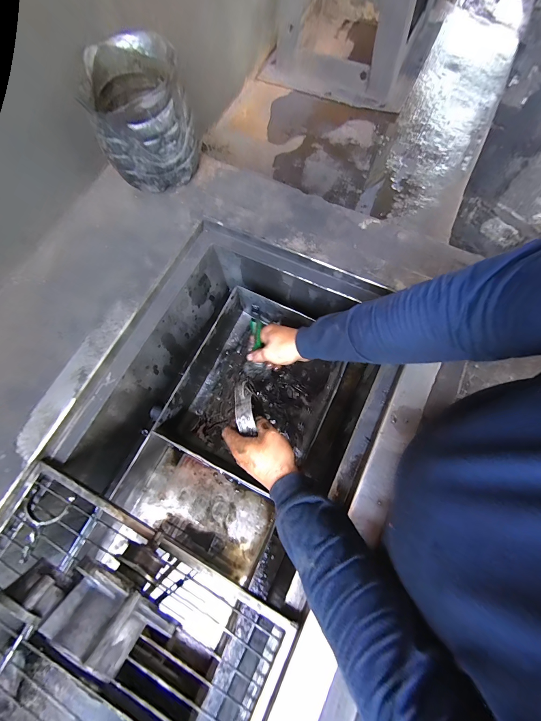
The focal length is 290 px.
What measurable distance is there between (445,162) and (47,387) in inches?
39.52

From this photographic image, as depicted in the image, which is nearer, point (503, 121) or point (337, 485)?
point (337, 485)

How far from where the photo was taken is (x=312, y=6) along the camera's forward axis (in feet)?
2.973

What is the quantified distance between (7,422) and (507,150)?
1678mm

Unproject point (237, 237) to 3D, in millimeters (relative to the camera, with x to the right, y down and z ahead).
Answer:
(-63, -240, 563)

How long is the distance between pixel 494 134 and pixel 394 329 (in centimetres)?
125.4

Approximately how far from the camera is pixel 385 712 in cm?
22.5

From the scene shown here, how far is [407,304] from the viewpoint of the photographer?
0.350m

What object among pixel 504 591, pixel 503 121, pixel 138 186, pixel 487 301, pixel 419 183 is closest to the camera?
pixel 504 591

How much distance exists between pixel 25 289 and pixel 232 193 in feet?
1.344

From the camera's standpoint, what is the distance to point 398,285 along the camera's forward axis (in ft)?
1.613

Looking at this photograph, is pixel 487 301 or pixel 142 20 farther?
pixel 142 20

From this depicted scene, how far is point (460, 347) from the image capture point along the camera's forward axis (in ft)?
1.087

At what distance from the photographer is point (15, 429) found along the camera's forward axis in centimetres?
44.5

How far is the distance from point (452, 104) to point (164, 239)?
0.884 m

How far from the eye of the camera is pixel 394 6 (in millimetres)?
680

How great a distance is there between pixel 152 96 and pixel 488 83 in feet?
3.143

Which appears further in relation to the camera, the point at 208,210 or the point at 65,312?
the point at 208,210

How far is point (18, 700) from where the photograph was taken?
1.160ft

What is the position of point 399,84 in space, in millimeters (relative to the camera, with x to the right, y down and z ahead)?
(358, -767, 805)

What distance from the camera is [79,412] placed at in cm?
47.6

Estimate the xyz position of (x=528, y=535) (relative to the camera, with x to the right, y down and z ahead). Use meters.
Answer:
(0.163, 0.110, 0.183)

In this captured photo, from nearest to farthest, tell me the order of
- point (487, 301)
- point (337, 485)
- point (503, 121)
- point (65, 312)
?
point (487, 301) → point (337, 485) → point (65, 312) → point (503, 121)
